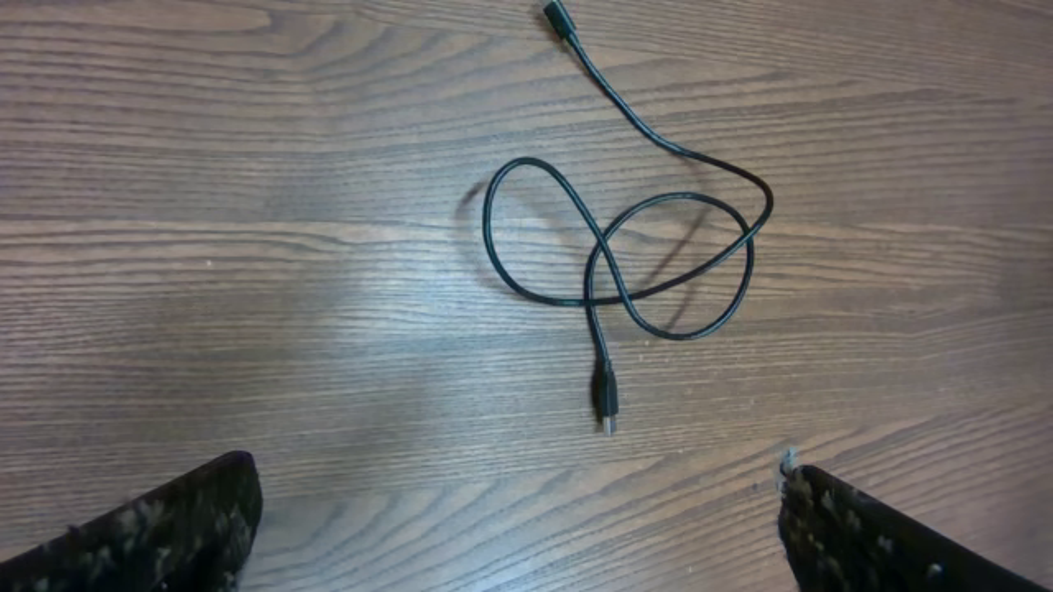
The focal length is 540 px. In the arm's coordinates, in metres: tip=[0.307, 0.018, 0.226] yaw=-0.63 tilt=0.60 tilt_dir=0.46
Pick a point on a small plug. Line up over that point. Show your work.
Small plug: at (604, 383)
Going straight down, the gripper lands at: (409, 376)
Error right in the picture ≈ 0.125 m
Error up in the picture ≈ -0.007 m
Picture right, in the arm's axes = (cos(yaw), sin(yaw)) = (cos(-0.63), sin(-0.63)) = (0.808, -0.589)
Picture up, in the arm's axes = (-sin(yaw), cos(yaw)) = (0.589, 0.808)
Move = error right × picture right + error up × picture up = 0.125 × (0.808, -0.589) + (-0.007) × (0.589, 0.808) = (0.097, -0.079) m
New position = tip + move = (0.307, 0.018) + (0.097, -0.079) = (0.404, -0.061) m
Length of the move = √(0.097² + (-0.079)²) = 0.125 m
Lined up before the move (within 0.02 m)? 0.125 ≥ 0.02, so no
